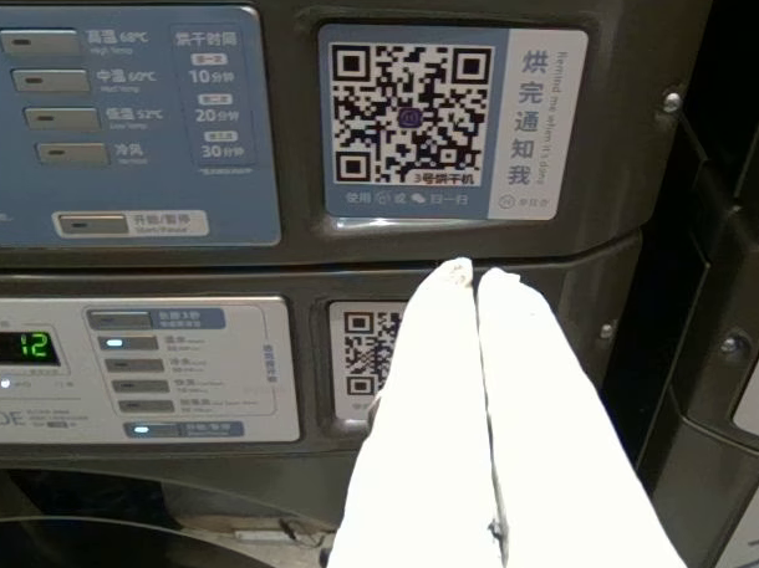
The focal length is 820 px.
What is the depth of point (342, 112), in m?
0.32
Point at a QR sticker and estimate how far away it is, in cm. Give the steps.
Position in the image: (407, 86)
Edges: (332, 113), (488, 115)
Size in pixels = √((488 − 332)² + (115 − 113)²) = 156 px
Real size ≈ 6.1 cm
Depth = focal length × real size / size in pixels = 820 × 6.1 / 156 = 32.1 cm
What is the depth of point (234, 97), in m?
0.31
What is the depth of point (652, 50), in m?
0.32
